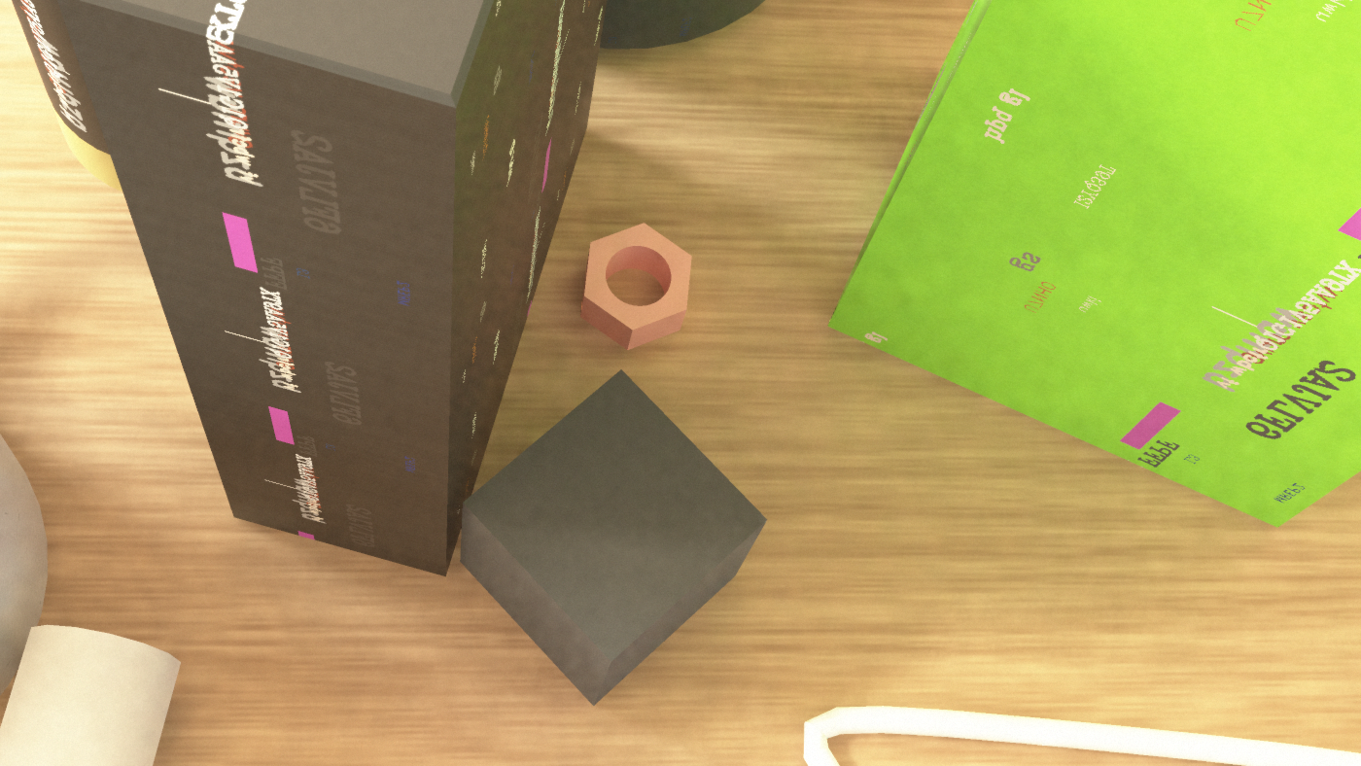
- Is the cube at pixel <607, 536> out past 70 cm from the camera? Write 1 for yes and 0 for no.
- 0
- Estimate the distance between the camera and point <1289, 461>. Answer in a sentence.
- The depth is 32.9 cm.
- What's the distance from my viewpoint to the nut at pixel <648, 259>? Tell me briefly.
- Roughly 35.2 cm.
- Give me the range from the camera to point <6, 762>. Answer in a sentence.
- Point <6, 762> sits about 28.8 cm away.
- Do you think point <1110, 226> or point <764, 216> is closer to the camera? Answer in a sentence.
- Point <1110, 226> is nearer.
- Distance of point <261, 388> from the lens? Tell me briefly.
- Close to 26.2 cm.
- Checking: how far is point <856, 488> from my camera right now? Answer in a sentence.
- The camera is 34.6 cm from point <856, 488>.
